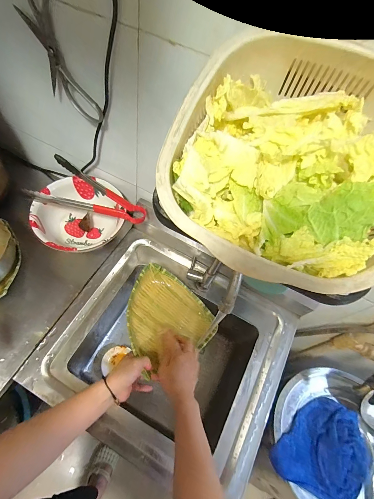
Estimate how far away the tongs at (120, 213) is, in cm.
62.7
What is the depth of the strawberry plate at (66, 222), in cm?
66.0
